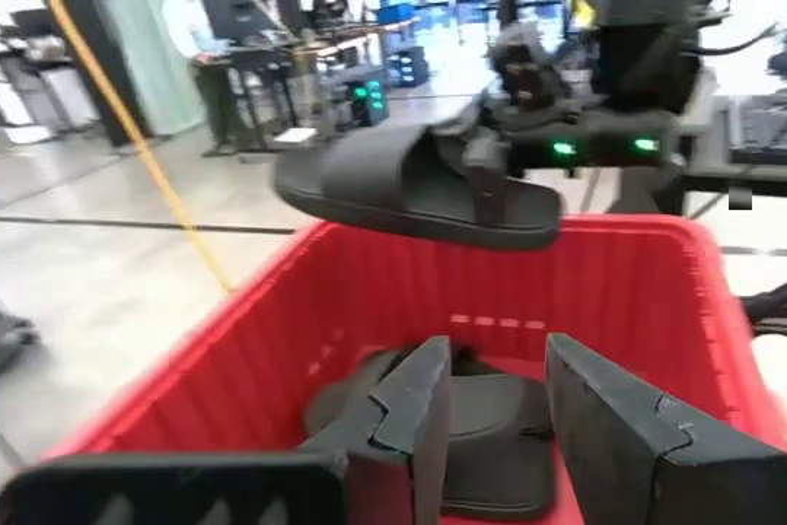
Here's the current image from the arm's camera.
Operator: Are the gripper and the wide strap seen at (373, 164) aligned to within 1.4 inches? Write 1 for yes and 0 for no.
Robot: 0
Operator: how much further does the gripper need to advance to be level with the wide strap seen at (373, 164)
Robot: 10 inches.
